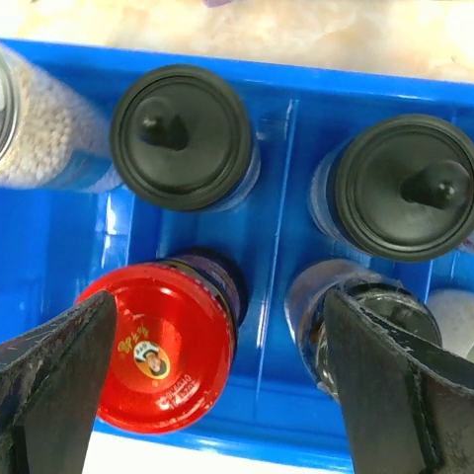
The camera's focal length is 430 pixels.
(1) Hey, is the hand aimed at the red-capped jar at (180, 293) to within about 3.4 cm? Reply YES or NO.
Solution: YES.
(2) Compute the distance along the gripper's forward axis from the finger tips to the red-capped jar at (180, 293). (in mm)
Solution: Approximately 7 mm.
